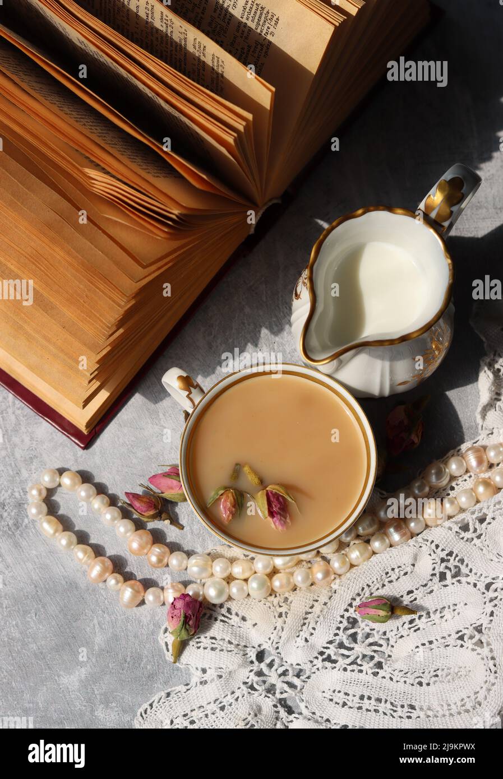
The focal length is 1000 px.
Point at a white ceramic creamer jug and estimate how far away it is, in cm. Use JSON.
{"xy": [382, 292], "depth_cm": 46.0}
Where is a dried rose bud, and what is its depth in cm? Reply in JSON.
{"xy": [183, 621], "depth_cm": 49.1}
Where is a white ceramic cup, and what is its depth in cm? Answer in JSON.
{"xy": [204, 399], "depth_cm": 46.5}
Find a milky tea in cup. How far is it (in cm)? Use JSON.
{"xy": [280, 454], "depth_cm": 46.5}
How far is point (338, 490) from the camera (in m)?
0.462
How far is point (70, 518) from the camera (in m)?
0.526
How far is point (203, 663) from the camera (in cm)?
49.7
